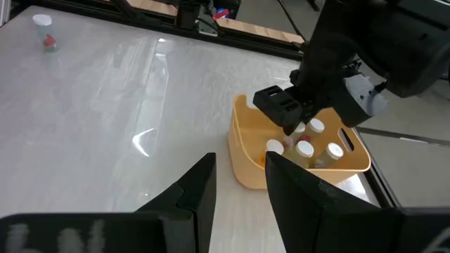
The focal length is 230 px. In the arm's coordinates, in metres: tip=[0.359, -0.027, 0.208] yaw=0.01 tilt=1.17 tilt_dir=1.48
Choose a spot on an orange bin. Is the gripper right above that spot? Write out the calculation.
Orange bin: at (254, 129)
Spot straight below the gripper: below the picture
Gap right in the picture ≈ 0.091 m
Gap up in the picture ≈ 0.228 m
Picture right, in the arm's axes = (cos(yaw), sin(yaw)) = (cos(0.01), sin(0.01)) = (1.000, 0.010)
Picture up, in the arm's axes = (-sin(yaw), cos(yaw)) = (-0.010, 1.000)
Move = gap right × picture right + gap up × picture up = 0.091 × (1.000, 0.010) + 0.228 × (-0.010, 1.000) = (0.089, 0.229) m
Target = tip + move = (0.359, -0.027) + (0.089, 0.229) = (0.448, 0.202) m
Distance to move = √(0.089² + 0.229²) = 0.246 m
Lined up (within 0.02 m)? 0.246 ≥ 0.02, so no
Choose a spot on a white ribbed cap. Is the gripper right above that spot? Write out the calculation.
White ribbed cap: at (304, 147)
Spot straight below the gripper: below the picture
Gap right in the picture ≈ 0.145 m
Gap up in the picture ≈ 0.155 m
Picture right, in the arm's axes = (cos(yaw), sin(yaw)) = (cos(0.01), sin(0.01)) = (1.000, 0.010)
Picture up, in the arm's axes = (-sin(yaw), cos(yaw)) = (-0.010, 1.000)
Move = gap right × picture right + gap up × picture up = 0.145 × (1.000, 0.010) + 0.155 × (-0.010, 1.000) = (0.143, 0.156) m
Target = tip + move = (0.359, -0.027) + (0.143, 0.156) = (0.502, 0.129) m
Distance to move = √(0.143² + 0.156²) = 0.212 m
Lined up (within 0.02 m)? 0.212 ≥ 0.02, so no
